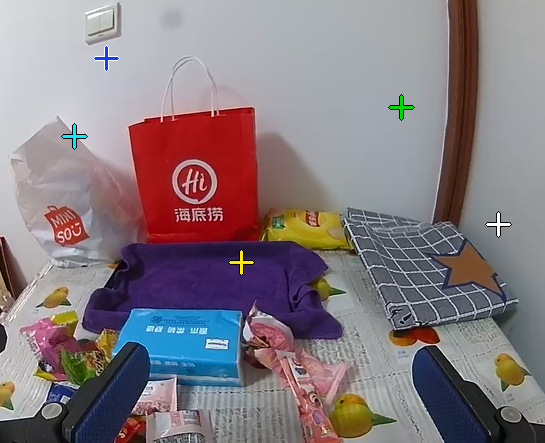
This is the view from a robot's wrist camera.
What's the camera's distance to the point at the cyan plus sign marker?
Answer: 19.5 inches
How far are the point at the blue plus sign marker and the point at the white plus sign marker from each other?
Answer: 35.6 inches
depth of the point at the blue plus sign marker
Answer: 21.4 inches
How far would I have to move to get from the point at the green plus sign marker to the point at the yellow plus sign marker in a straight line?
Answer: 19.2 inches
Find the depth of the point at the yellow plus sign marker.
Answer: 22.3 inches
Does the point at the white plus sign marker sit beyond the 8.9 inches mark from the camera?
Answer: yes
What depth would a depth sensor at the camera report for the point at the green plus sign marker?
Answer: 24.6 inches
